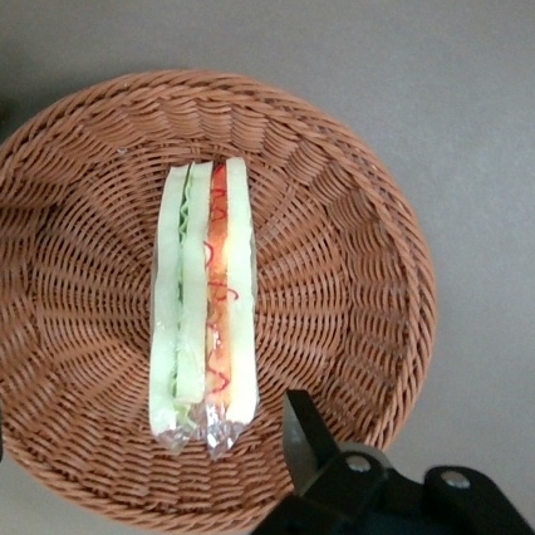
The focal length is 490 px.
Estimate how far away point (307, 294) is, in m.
0.318
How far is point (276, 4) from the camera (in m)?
0.294
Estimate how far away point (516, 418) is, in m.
0.349
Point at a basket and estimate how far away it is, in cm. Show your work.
Position in the image: (29, 285)
Edges: (67, 96), (283, 461)
Size in pixels = sqrt((283 - 67)^2 + (461 - 96)^2) = 424 px
Actual size: about 27.3 cm
Depth = focal length * actual size / size in pixels = 490 * 27.3 / 424 = 31.5 cm
